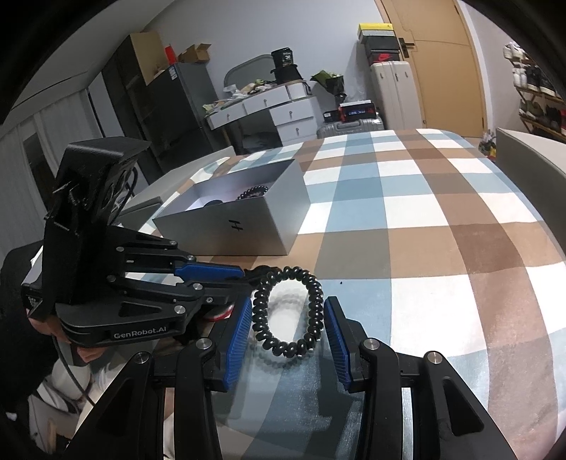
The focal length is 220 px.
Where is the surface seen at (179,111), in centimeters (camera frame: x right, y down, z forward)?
(-105.6, -129.8, 163.2)

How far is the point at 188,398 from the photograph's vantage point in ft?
0.16

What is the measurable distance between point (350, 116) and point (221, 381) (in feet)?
4.99

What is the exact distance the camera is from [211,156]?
2.309 ft

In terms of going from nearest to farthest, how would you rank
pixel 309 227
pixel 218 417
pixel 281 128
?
pixel 218 417, pixel 309 227, pixel 281 128

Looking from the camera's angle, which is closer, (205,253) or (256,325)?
(256,325)

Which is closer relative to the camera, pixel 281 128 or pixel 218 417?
pixel 218 417

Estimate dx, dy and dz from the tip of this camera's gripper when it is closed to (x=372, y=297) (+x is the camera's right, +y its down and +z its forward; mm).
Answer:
(57, 0, 13)

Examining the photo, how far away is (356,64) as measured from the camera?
54.94 inches

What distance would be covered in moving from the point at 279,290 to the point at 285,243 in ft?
0.15

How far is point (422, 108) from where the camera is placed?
144.9 cm

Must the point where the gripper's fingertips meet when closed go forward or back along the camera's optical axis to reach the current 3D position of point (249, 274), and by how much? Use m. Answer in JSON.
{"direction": "forward", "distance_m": 0.057}

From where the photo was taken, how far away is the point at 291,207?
0.22 m

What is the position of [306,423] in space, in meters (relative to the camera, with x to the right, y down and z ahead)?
(0.010, 0.096, 0.088)

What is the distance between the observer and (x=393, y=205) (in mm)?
218

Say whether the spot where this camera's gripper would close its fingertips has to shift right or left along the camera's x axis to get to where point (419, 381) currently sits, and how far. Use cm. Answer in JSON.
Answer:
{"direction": "right", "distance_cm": 4.7}

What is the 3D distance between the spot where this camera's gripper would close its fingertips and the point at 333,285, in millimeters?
47

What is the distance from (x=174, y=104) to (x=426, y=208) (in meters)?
2.30

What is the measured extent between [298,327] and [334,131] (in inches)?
57.31

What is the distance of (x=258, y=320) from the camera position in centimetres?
11.8

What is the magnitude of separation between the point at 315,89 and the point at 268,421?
85.36 inches

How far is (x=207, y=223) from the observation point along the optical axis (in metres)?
0.21

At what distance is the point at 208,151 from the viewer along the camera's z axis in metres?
1.89

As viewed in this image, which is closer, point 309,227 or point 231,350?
point 231,350

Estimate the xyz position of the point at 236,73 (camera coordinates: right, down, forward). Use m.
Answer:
(-0.527, -1.724, 1.638)

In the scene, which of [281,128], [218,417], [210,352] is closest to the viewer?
[210,352]

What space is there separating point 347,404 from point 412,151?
1.303 ft
